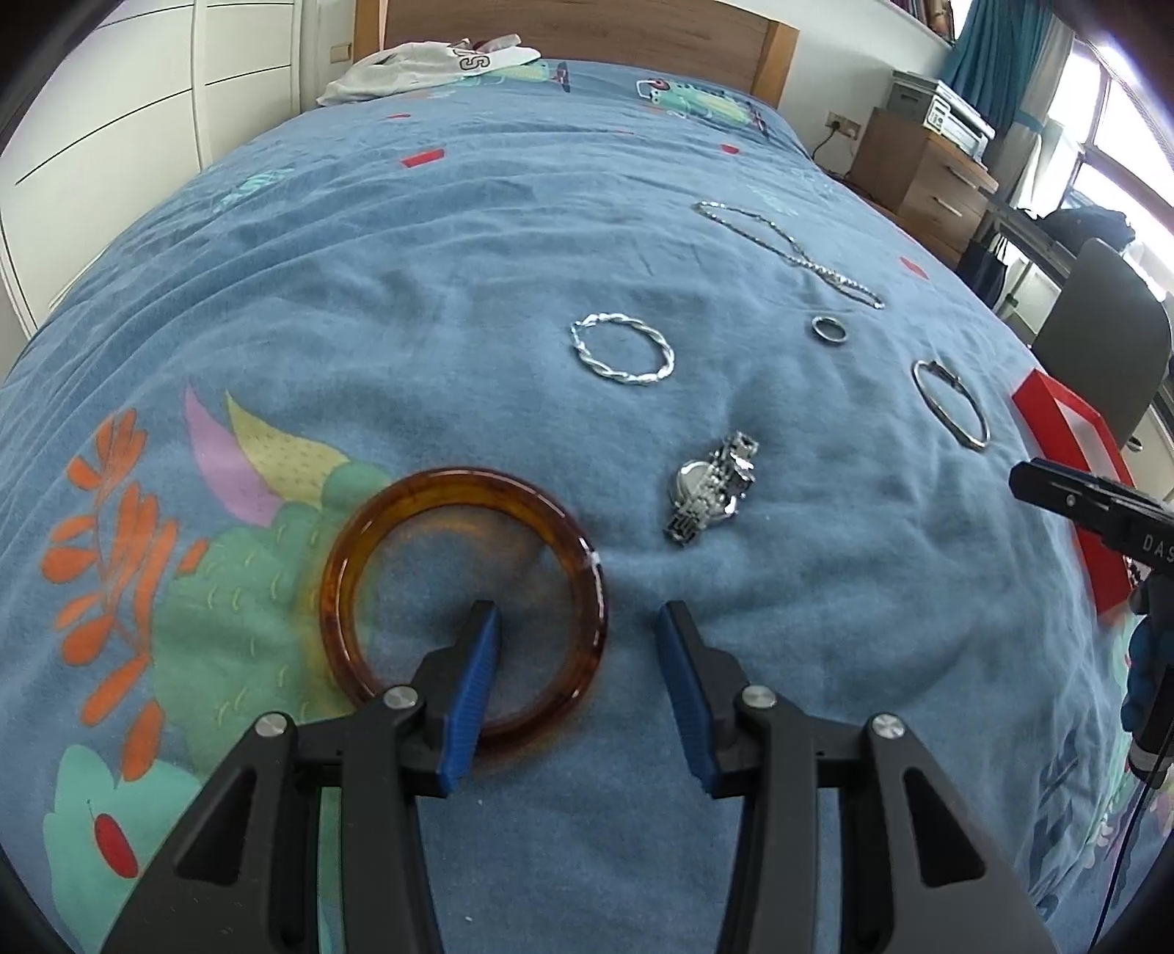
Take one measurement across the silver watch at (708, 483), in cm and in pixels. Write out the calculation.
Actual size ≈ 2.2 cm
Opposite edges: (694, 461), (730, 517)
Size in pixels = √((730 − 694)² + (517 − 461)²) = 67 px
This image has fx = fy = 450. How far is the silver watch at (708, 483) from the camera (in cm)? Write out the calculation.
Depth = focal length × actual size / size in pixels = 450 × 2.2 / 67 = 14.8 cm
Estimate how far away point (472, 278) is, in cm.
17.8
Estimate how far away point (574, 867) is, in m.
0.077
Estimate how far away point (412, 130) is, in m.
0.375
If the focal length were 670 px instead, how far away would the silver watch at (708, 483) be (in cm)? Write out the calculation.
Depth = focal length × actual size / size in pixels = 670 × 2.2 / 67 = 22.0 cm
